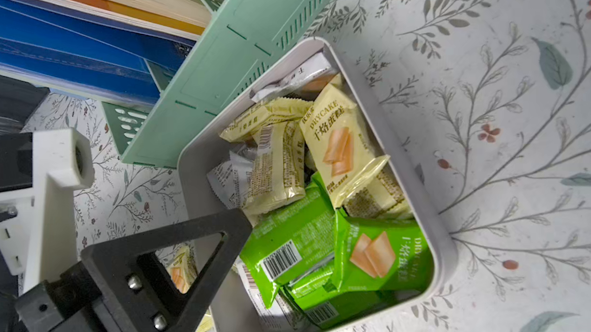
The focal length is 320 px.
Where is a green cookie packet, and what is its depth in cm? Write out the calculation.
Location: (382, 250)
Edge pixels: (382, 289), (385, 220)
Span in pixels = √((385 - 382)² + (289 - 220)²) = 69 px
Physical span ≈ 4.3 cm
Distance from the camera = focal length · physical span / span in pixels = 320 · 4.3 / 69 = 19.9 cm
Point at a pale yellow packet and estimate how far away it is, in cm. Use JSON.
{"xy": [282, 109], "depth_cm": 25.6}
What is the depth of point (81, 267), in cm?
17.1
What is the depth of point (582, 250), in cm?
18.8
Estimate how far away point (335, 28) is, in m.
0.30
